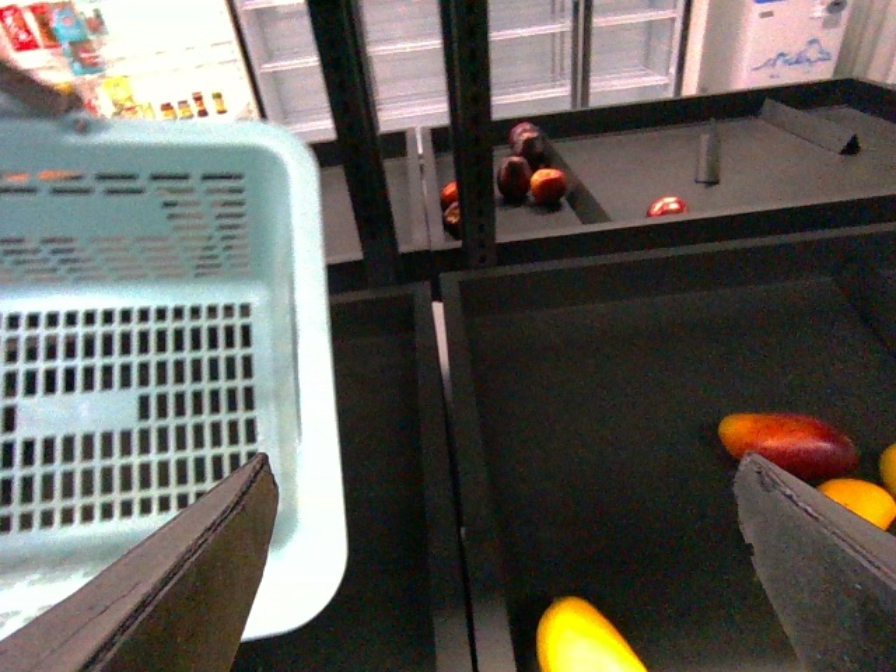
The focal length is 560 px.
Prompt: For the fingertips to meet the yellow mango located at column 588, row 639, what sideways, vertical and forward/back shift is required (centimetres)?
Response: 9.4cm to the right; 32.1cm down; 16.7cm forward.

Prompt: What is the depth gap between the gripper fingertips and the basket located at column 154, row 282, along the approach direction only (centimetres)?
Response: 33.6cm.

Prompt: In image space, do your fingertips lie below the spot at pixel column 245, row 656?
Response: No.

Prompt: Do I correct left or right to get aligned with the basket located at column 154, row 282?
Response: Left.

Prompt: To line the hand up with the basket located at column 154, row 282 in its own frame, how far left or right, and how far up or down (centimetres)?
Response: 24.7cm to the left; 11.2cm down.

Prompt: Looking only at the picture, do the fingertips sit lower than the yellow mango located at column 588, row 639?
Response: No.

